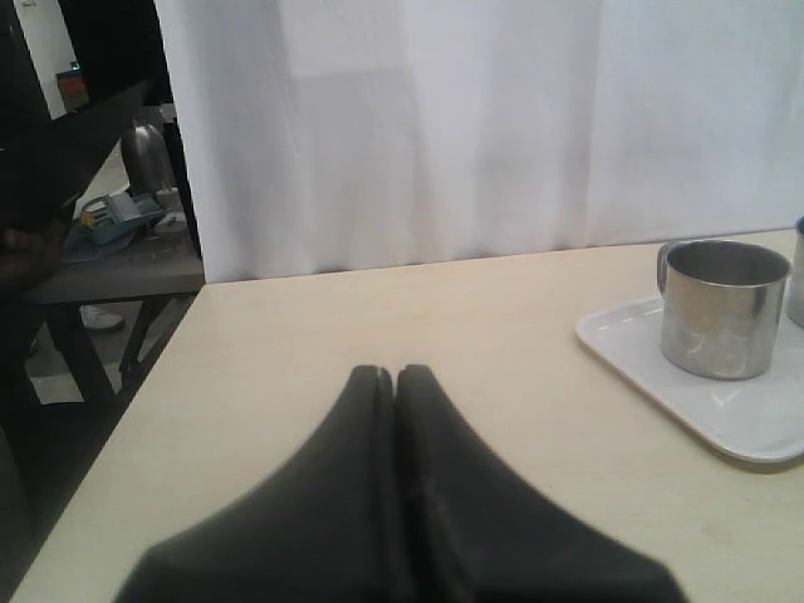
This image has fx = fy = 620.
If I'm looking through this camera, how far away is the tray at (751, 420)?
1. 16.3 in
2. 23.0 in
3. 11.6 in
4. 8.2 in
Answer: 1. 16.3 in
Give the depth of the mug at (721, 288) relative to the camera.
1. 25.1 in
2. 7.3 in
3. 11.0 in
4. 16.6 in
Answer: 4. 16.6 in
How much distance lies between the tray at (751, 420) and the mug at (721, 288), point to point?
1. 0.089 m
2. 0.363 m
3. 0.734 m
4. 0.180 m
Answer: 1. 0.089 m
